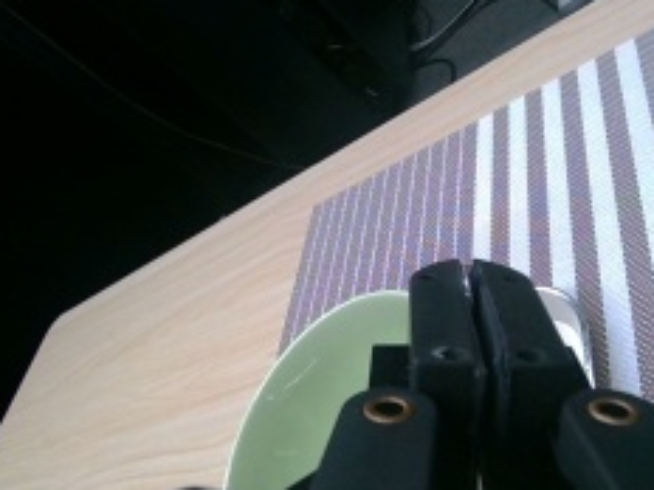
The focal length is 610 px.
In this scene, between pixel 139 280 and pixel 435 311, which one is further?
pixel 139 280

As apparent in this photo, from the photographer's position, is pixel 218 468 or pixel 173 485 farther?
pixel 173 485

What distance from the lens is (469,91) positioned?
0.407 meters

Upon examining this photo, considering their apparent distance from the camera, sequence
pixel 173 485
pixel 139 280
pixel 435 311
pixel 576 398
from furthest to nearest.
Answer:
pixel 139 280 → pixel 173 485 → pixel 435 311 → pixel 576 398

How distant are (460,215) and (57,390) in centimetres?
51.3

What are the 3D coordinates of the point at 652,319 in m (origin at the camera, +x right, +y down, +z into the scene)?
(0.127, 0.029, 0.224)

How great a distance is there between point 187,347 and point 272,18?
1266 millimetres

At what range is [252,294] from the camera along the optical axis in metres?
0.473

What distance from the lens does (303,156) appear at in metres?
1.776

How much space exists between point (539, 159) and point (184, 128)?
4.866 ft

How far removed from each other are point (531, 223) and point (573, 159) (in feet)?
0.134

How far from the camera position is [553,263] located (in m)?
0.275

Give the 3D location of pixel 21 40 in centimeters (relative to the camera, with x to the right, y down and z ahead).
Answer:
(-64.8, -43.6, 140.7)

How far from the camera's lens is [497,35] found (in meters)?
1.704

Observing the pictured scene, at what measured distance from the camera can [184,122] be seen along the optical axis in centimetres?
169.3

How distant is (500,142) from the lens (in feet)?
1.158

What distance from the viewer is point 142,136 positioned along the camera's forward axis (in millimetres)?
1629
